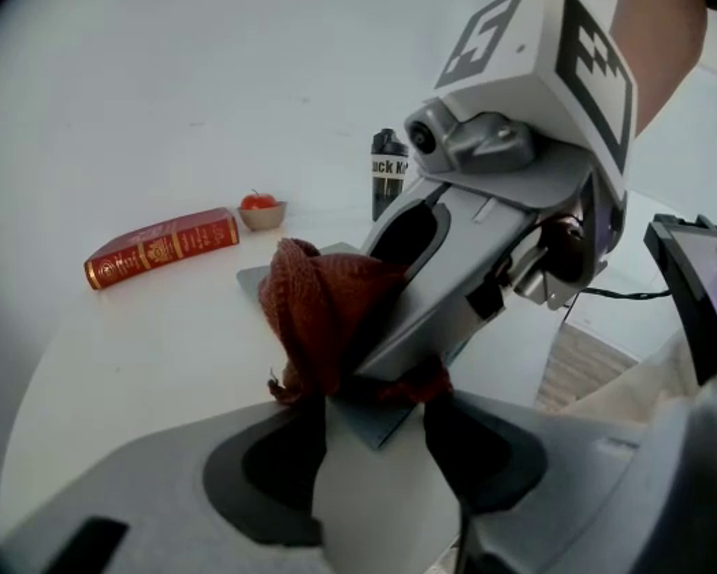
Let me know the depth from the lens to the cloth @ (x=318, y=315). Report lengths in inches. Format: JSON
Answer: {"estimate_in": 3.2}
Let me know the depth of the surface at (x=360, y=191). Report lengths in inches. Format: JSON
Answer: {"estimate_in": 26.8}
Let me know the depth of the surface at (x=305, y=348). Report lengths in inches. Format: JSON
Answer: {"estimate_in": 3.2}
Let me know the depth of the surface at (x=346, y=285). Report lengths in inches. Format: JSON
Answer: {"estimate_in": 3.5}
